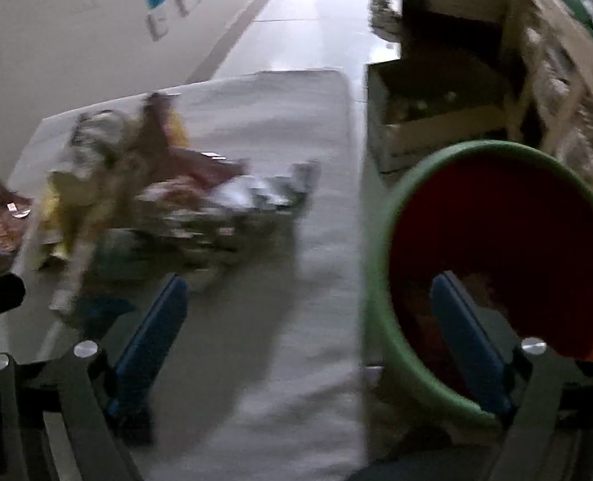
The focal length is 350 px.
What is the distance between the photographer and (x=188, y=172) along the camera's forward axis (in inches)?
12.21

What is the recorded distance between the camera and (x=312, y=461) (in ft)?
0.688

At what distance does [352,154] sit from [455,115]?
48.7cm

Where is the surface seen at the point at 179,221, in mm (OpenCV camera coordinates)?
(-87, -12, 248)

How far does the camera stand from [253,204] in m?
0.257

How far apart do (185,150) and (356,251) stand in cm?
18.0

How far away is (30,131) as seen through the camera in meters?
0.564

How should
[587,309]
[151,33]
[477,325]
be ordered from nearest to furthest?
1. [477,325]
2. [587,309]
3. [151,33]

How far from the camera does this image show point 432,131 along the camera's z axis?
0.671m

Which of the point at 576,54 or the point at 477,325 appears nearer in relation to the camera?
the point at 477,325

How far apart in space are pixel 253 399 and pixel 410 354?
11.7 cm

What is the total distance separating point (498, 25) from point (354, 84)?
540mm

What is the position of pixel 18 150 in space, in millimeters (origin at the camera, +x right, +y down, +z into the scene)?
(-600, -159, 546)

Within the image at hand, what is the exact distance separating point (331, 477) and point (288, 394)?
72mm

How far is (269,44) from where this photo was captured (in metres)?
1.276

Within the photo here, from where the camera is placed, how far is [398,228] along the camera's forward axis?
10.86 inches

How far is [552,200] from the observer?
0.271 meters

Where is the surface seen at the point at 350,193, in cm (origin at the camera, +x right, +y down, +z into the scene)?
(4.9, -4.3, 31.3)

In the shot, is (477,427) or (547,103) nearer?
(477,427)

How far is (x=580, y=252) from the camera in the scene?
10.06 inches

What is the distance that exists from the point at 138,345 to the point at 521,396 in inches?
3.59

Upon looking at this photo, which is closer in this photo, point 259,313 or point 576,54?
point 259,313

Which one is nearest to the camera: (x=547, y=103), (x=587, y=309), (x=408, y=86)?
(x=587, y=309)
